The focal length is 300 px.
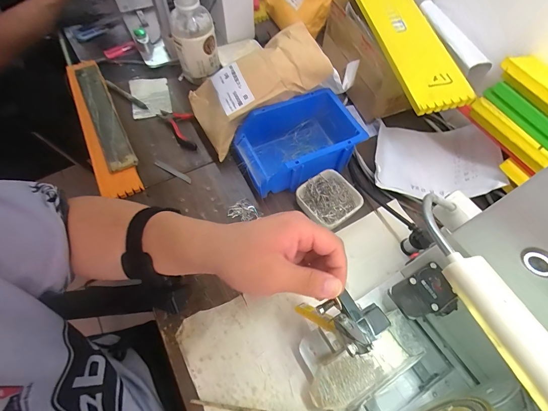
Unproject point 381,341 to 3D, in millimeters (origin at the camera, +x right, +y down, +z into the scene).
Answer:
(128, 163, 357)

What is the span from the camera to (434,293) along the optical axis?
30.7 centimetres

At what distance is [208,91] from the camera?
0.517 meters

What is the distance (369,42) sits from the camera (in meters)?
0.483

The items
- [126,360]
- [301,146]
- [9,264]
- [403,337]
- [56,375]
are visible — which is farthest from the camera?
[301,146]

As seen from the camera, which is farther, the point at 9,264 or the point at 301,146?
the point at 301,146

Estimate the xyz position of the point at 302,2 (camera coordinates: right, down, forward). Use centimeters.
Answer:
(6.1, -43.2, 63.5)

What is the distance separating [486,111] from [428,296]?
273mm

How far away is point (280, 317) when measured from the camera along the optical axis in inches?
15.29

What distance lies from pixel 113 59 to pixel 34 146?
0.993 feet

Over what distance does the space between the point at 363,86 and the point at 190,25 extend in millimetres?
320

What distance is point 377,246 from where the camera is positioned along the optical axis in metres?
0.451

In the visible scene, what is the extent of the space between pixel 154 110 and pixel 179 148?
10.8cm

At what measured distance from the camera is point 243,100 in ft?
1.517

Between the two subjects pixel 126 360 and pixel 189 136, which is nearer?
pixel 126 360

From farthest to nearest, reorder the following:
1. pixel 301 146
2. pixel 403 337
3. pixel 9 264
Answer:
pixel 301 146 > pixel 403 337 > pixel 9 264

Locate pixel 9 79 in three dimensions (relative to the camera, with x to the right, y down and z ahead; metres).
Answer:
(-0.555, -0.265, 0.626)

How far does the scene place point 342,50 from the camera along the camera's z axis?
580 mm

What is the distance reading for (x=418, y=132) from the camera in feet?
1.787

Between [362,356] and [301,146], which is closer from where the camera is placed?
[362,356]

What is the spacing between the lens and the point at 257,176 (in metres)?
0.455

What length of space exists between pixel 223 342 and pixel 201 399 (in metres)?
0.065

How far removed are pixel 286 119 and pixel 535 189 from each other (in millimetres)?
376
